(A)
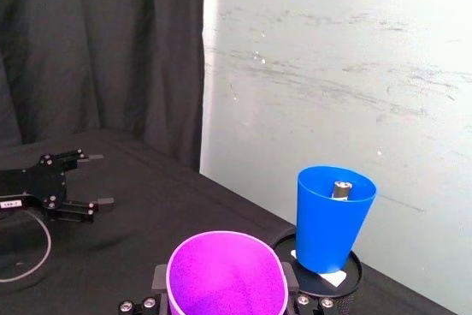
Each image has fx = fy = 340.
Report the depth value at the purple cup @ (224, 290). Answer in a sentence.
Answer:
Seen from the camera, the purple cup @ (224, 290) lies at a depth of 16.8 cm.
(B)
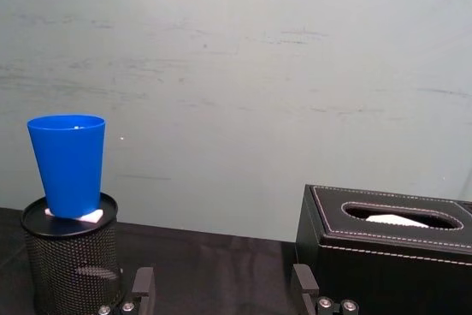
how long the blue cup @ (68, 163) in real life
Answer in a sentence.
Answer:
Measured along its longest side, the blue cup @ (68, 163) is about 9.5 cm.
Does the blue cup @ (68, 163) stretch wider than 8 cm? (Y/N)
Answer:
N
